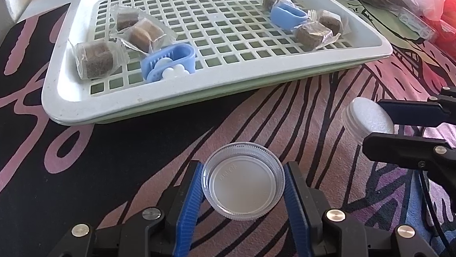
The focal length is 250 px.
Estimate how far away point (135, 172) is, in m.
0.134
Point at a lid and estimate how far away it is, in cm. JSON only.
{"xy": [243, 176], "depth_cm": 12.3}
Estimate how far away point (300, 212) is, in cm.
8.2
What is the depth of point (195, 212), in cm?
9.8
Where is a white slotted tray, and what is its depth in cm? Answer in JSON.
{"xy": [210, 5], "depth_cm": 27.4}
